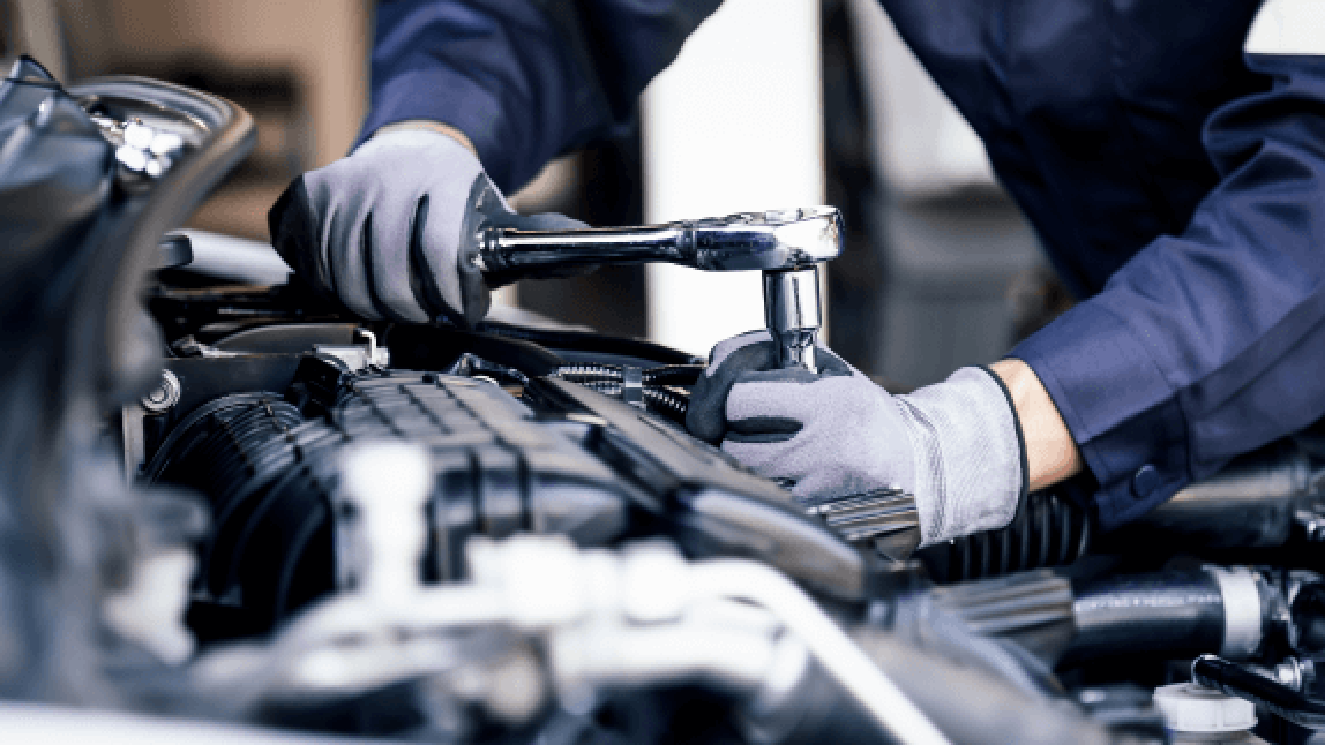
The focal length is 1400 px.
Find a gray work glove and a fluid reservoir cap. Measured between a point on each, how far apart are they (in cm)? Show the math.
Gray work glove: pixel (866, 434), depth ≈ 74.8 cm
Fluid reservoir cap: pixel (1203, 709), depth ≈ 67.5 cm
Difference in the image plane ≈ 19.9 cm
Depth difference = 74.8 − 67.5 = 7.3 cm
Distance = √(difference in the image plane² + depth difference²) = √(19.9² + 7.3²) = 21.2 cm
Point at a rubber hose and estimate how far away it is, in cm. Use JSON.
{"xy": [1016, 543], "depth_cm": 85.0}
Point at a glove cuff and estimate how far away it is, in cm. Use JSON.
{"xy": [963, 455], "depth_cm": 81.8}
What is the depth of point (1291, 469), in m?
0.841
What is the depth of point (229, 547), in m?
0.525
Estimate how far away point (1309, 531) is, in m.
0.819
